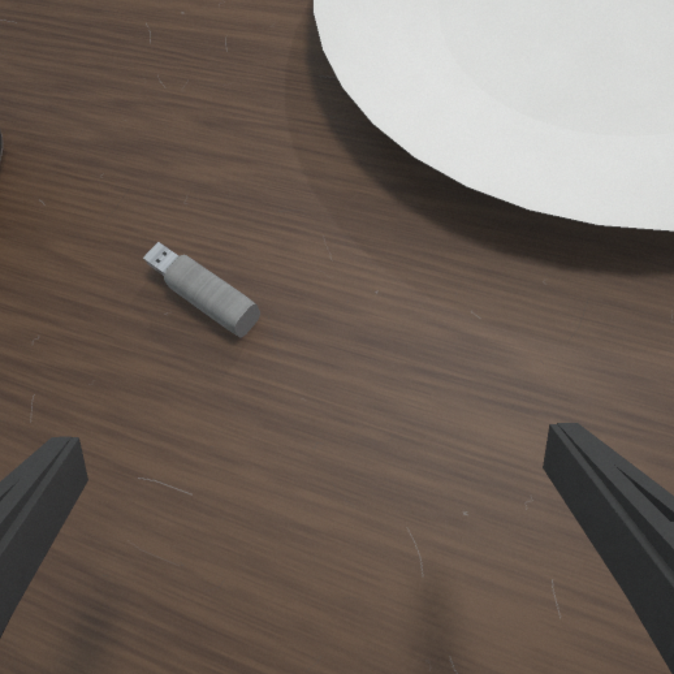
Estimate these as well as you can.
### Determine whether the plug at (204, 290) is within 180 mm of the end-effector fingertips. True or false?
True.

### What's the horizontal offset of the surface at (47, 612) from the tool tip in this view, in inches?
Left: 3.1 in.

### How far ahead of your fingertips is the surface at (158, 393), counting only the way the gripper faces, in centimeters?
8.7 cm.

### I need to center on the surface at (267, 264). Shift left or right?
Left.

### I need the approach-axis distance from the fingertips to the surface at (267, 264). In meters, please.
0.118 m.

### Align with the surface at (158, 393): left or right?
Left.

